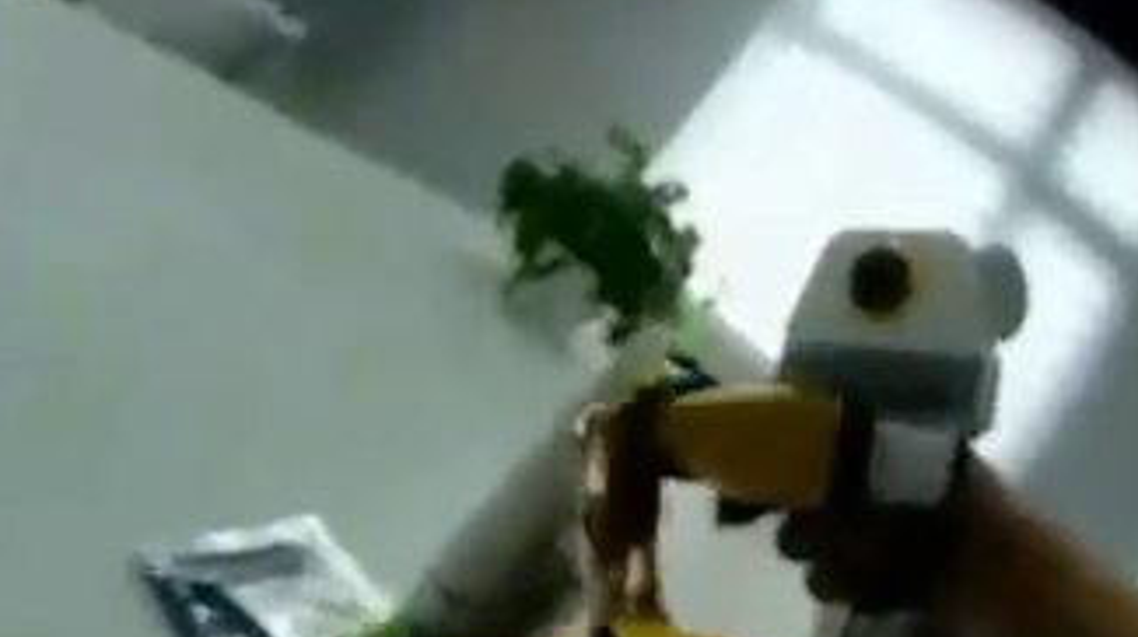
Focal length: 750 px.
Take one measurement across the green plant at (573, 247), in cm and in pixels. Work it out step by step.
Physical size ≈ 28.2 cm
Endpoints: (515, 264), (676, 217)
Size in pixels = √((676 − 515)² + (264 − 217)²) = 168 px
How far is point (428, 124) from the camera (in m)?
3.044
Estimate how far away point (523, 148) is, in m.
2.899
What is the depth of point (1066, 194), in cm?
224.1
